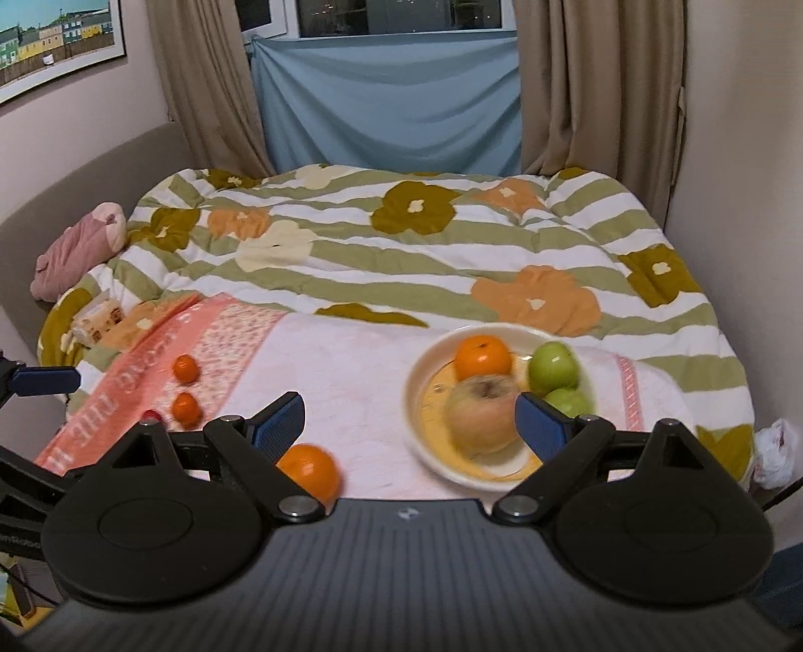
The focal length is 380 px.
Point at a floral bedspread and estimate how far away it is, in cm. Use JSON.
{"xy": [564, 254], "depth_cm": 83.4}
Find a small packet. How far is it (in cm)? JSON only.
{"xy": [101, 313], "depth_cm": 73.3}
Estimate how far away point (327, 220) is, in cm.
108.0
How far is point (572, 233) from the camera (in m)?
0.869
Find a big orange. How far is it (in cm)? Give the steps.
Pixel: (481, 354)
Edge pixels: (454, 360), (509, 352)
Size in pixels = √((509 − 454)² + (360 − 352)²) = 56 px
Real size ≈ 5.6 cm
Distance from the camera = focal length × real size / size in pixels = 380 × 5.6 / 56 = 38.0 cm
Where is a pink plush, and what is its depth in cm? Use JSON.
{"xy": [88, 243], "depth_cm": 82.4}
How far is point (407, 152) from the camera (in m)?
1.509
